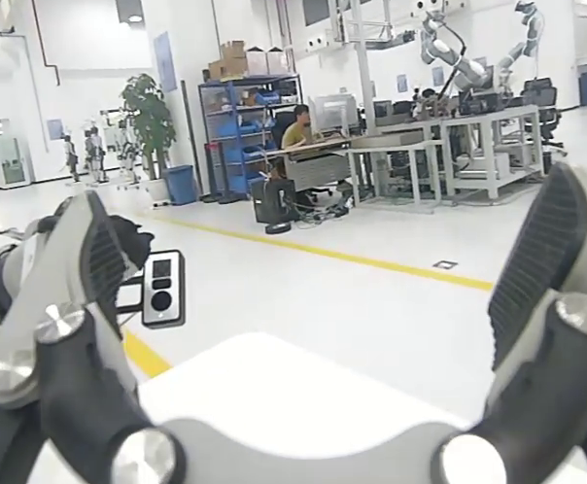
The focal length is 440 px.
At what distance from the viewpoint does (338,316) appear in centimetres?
231.2

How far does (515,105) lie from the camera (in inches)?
143.81

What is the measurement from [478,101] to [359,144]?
3.814 ft

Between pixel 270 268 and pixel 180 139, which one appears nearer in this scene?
pixel 270 268

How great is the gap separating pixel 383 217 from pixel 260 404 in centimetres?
340.4

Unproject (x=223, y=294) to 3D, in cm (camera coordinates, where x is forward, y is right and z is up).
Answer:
(276.2, -42.0, -28.5)

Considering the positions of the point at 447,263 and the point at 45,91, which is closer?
the point at 447,263

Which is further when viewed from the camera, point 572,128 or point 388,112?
point 572,128

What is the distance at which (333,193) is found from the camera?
14.488 feet

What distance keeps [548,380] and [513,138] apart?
4455mm

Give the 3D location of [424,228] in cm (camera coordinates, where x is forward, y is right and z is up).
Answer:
(336.9, 102.7, 13.6)

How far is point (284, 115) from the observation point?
472.8cm

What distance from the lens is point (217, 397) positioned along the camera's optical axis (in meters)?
0.642

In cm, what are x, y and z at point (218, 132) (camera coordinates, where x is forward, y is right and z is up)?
(508.3, -89.1, 135.3)

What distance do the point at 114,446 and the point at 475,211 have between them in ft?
12.688

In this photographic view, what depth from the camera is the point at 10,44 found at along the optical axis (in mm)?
6658

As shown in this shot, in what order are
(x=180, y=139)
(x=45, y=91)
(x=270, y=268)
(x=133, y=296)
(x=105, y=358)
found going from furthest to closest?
(x=45, y=91), (x=180, y=139), (x=270, y=268), (x=133, y=296), (x=105, y=358)

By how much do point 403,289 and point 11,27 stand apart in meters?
7.483

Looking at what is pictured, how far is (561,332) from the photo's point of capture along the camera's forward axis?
2.67 inches

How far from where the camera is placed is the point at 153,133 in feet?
17.718

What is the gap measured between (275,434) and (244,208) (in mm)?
4568

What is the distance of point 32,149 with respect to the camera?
6.833 metres

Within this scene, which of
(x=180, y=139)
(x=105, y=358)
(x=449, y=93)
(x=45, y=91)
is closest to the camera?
(x=105, y=358)
